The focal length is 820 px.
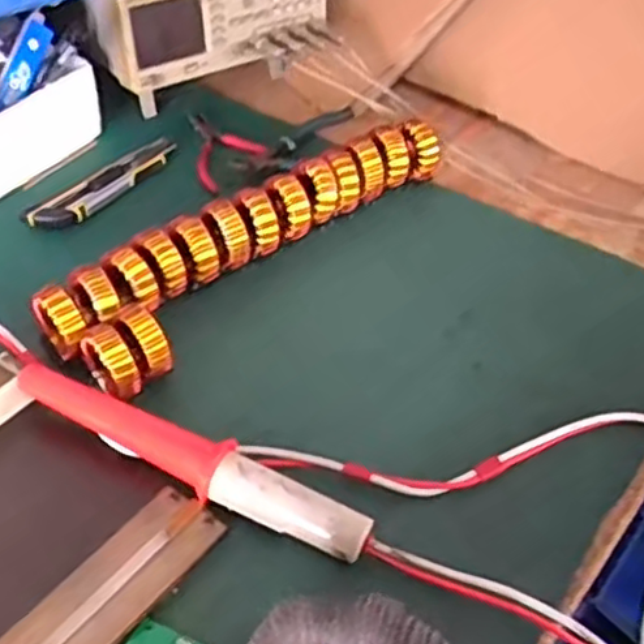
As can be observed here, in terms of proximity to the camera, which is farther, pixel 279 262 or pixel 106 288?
pixel 279 262

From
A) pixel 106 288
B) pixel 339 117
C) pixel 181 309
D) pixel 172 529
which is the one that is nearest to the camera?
pixel 172 529

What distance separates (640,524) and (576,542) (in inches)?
15.42

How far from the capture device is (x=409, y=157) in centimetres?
73.7

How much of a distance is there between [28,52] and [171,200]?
17.1 centimetres

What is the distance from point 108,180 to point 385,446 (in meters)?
0.345

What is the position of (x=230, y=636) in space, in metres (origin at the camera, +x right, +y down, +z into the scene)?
(-0.051, 0.177, 0.440)

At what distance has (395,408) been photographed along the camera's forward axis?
0.605m

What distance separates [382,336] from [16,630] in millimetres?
327

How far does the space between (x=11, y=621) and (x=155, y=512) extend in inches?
4.05

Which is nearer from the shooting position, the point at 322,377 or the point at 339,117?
the point at 322,377

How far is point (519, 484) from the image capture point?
524 millimetres

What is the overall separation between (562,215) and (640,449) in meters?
0.253

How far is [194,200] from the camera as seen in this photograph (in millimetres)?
744

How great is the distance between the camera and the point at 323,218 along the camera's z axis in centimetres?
69.0

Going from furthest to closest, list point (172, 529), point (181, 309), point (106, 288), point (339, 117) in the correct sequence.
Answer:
point (339, 117)
point (181, 309)
point (106, 288)
point (172, 529)

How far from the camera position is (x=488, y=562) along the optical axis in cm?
48.1

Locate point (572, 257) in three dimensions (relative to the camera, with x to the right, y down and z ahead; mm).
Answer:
(200, -49, 683)

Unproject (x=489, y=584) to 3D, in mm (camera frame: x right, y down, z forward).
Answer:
(97, 153, 468)

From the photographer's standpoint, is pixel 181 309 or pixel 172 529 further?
pixel 181 309

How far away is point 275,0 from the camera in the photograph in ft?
2.634

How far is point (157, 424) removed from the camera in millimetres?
506

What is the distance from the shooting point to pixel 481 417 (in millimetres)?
600
